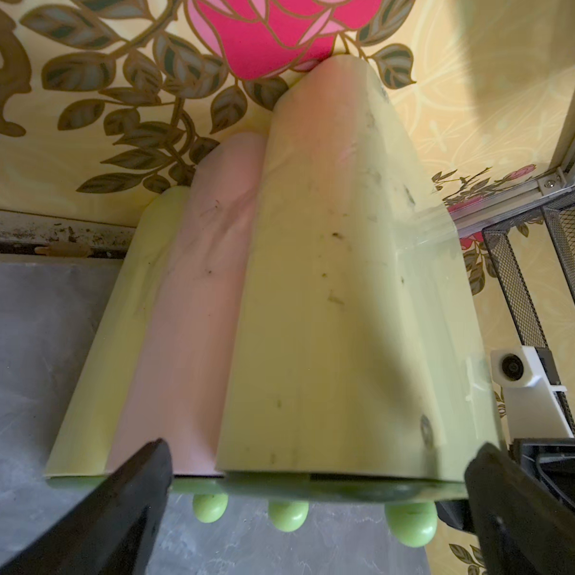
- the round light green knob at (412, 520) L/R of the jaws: right
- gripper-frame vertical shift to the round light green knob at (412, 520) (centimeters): 6.6 down
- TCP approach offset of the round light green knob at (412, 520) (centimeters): 2.0
